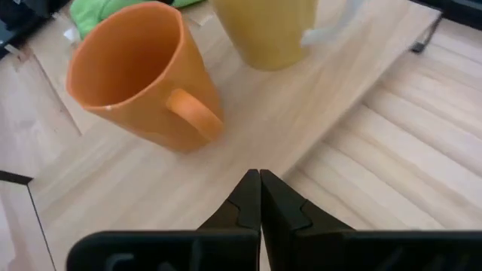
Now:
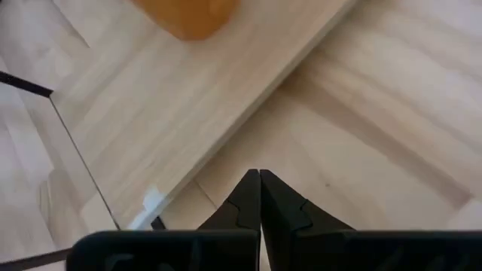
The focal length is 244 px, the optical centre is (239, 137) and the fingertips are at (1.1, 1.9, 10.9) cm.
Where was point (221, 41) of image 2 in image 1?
[212, 153]
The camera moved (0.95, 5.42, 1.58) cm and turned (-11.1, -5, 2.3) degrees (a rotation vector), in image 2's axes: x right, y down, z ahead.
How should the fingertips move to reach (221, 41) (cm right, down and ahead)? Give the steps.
Match in image 1: (212, 153)
Lens distortion: small
Corrected for the turn = (212, 153) rotated by (11.1, 5, -2.3) degrees = (233, 106)
Disparity in y = 106 - 41 = 65 px
Pixels from centre = 106 - 137 = -31 px
Depth = (focal length · move down - pixels from centre · move ahead) / disparity = (244 · 5.42 - (-31) · 1.58) / 65 = (1322.48 - (-48.98)) / 65 = 1371.46 / 65 = 21.1 cm
Right of the camera = (x - centre x) · depth / focal length = (221 - 239) · 21.1 / 244 = -1.6 cm
Down from the camera = (y - centre y) · depth / focal length = (41 - 137) · 21.1 / 244 = -8.3 cm
From the fingertips = (right, down, depth) - fingertips = (-1.6, -8.3, 21.1) - (1.1, 1.9, 10.9) = (-2.7, -10.2, 10.2) cm
If I closed now, would that point be between the fingertips? no
